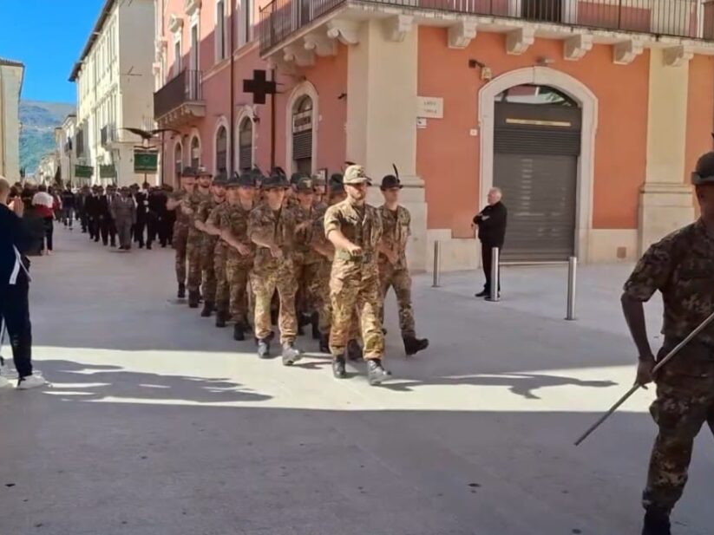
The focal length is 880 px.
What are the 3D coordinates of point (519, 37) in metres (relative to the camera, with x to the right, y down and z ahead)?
(3.17, -4.49, 17.01)

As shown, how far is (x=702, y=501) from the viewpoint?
4.57 metres

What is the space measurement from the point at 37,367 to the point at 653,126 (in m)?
14.5

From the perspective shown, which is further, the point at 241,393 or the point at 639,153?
the point at 639,153

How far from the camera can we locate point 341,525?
4259 millimetres

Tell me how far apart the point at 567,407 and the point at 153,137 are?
34551mm

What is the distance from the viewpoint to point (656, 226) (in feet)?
61.0

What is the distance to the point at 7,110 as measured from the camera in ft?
189

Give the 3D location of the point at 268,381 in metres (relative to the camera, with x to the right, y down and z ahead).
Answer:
(-0.75, 0.97, 7.47)

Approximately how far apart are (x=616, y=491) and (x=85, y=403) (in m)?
3.99

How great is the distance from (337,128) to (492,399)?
12.0 m

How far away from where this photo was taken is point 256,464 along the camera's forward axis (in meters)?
5.20

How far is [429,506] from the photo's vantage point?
14.8 feet

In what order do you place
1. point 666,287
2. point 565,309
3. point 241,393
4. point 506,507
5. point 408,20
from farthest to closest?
1. point 408,20
2. point 565,309
3. point 241,393
4. point 506,507
5. point 666,287

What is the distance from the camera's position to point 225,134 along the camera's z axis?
89.7 feet

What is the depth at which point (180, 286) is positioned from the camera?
1279cm

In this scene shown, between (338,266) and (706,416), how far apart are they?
3911mm

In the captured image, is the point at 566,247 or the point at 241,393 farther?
the point at 566,247

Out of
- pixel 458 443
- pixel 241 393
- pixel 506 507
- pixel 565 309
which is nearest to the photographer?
pixel 506 507

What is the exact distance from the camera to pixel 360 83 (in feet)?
54.9

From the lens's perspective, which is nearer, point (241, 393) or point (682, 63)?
point (241, 393)

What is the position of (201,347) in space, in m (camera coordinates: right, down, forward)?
(-1.61, 0.83, 9.17)

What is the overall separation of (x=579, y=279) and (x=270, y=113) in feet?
32.9
